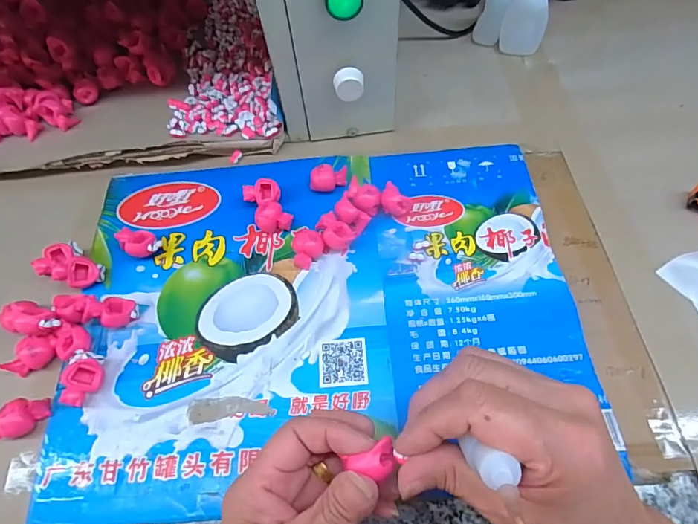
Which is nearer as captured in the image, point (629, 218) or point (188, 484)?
point (188, 484)

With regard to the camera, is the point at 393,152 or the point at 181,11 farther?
the point at 181,11

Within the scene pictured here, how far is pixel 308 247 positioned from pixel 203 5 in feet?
1.239

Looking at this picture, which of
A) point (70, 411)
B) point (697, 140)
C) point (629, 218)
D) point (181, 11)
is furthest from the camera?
point (181, 11)

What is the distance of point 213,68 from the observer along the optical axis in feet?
1.515

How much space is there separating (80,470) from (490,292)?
0.319m

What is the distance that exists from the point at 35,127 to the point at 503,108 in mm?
481

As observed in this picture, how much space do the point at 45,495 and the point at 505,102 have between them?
20.28 inches

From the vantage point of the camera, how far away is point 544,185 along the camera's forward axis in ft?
1.285

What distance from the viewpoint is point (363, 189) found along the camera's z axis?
0.372 metres

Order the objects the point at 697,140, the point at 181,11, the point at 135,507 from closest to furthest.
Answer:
the point at 135,507 < the point at 697,140 < the point at 181,11

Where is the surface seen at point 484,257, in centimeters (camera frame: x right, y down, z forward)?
(11.2, -0.4, 35.6)

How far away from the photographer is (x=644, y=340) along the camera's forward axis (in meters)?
0.316

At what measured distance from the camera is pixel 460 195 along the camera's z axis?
39.0 cm

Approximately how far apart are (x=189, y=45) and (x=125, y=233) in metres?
0.257

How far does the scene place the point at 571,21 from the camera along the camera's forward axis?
0.505 meters

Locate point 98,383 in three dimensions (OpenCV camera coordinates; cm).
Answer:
(-18.2, 8.8, 31.2)

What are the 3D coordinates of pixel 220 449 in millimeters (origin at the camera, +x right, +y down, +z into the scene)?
(-88, 128, 293)

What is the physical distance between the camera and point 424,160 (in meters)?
0.411

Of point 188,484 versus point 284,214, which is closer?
point 188,484

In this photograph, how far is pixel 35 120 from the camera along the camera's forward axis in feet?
1.442

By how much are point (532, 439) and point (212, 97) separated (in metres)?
0.420

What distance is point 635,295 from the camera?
33.3 centimetres
